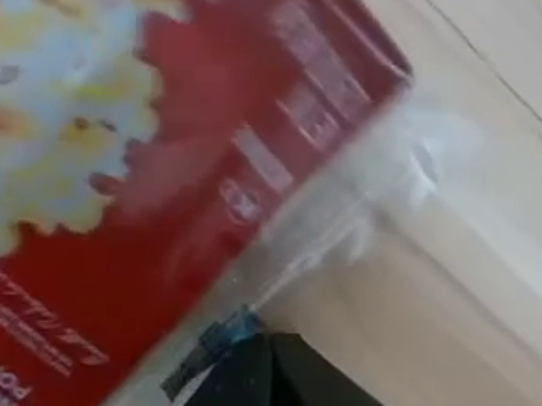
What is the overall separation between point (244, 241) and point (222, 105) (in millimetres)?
20

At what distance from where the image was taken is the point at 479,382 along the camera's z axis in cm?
11.3

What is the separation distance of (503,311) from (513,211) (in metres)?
0.018

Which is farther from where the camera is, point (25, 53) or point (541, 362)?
point (541, 362)

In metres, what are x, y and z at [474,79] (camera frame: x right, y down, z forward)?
(0.032, -0.020, 0.104)

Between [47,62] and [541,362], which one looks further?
[541,362]

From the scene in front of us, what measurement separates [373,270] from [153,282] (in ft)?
0.126

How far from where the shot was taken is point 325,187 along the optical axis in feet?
0.333

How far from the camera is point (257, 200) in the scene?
0.303 feet

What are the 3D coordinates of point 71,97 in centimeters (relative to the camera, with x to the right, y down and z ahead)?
(-2.8, -1.5, 8.4)

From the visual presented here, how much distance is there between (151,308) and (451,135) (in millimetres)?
56

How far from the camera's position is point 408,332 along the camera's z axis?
0.109 meters

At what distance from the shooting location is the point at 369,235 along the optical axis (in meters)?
0.104

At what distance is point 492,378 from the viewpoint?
11.4cm

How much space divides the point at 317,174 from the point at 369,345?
34mm

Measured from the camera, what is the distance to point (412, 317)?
0.108 meters

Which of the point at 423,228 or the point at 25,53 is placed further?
the point at 423,228

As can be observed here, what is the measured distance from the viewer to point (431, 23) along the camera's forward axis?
10.1 cm

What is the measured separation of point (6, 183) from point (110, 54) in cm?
2.3

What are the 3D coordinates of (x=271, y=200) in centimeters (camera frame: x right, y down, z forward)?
(0.0, 0.0, 9.3)

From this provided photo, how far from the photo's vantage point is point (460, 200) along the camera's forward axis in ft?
0.351
